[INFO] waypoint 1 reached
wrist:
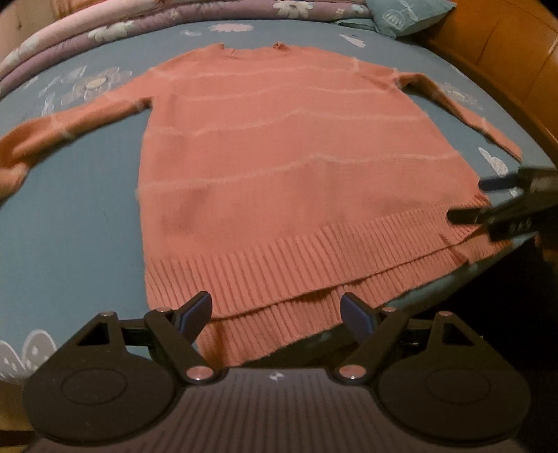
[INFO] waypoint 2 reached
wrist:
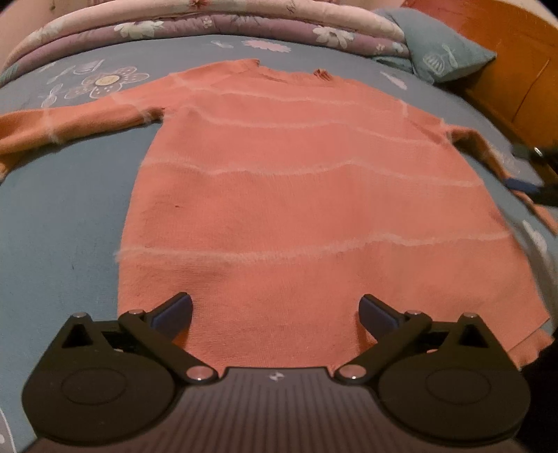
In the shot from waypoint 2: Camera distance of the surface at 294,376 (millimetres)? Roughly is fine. 60 mm from the camera.
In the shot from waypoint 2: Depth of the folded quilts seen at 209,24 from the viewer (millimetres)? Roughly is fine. The folded quilts seen at 209,24 sit about 654 mm away.
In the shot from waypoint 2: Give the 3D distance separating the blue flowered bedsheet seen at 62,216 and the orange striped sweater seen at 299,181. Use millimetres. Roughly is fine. 209 mm or so.
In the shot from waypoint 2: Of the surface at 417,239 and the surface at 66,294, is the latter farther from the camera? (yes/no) no
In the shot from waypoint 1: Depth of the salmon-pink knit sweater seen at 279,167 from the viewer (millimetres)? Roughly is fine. Roughly 257 mm from the viewpoint.
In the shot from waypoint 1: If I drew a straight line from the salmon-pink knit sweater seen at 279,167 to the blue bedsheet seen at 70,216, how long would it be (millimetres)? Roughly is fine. Around 234 mm.
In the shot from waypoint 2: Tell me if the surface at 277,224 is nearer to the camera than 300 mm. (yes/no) yes
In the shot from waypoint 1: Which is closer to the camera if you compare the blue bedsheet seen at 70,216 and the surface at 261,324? Looks like the surface at 261,324.
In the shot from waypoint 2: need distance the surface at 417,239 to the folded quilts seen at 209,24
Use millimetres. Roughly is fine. approx 927 mm
